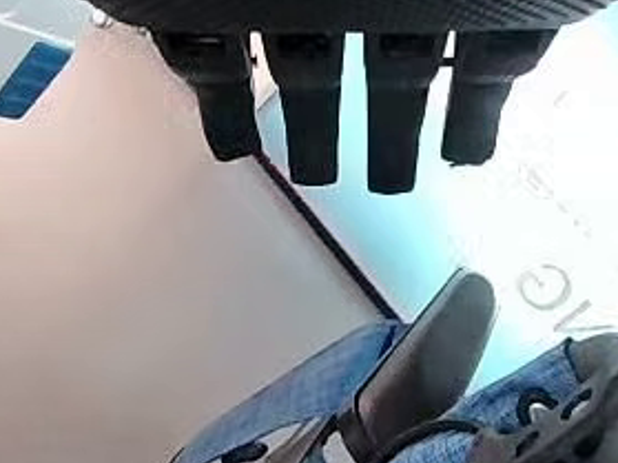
<question>Find the depth of the surface at (497, 34).</question>
<answer>9.8 centimeters</answer>
<question>Need depth of the surface at (568, 384) from the camera.</question>
<answer>13.1 centimeters</answer>
<question>depth of the surface at (539, 14)</question>
<answer>6.9 centimeters</answer>
<question>Give the depth of the surface at (160, 27) relative to the camera.</question>
<answer>8.7 centimeters</answer>
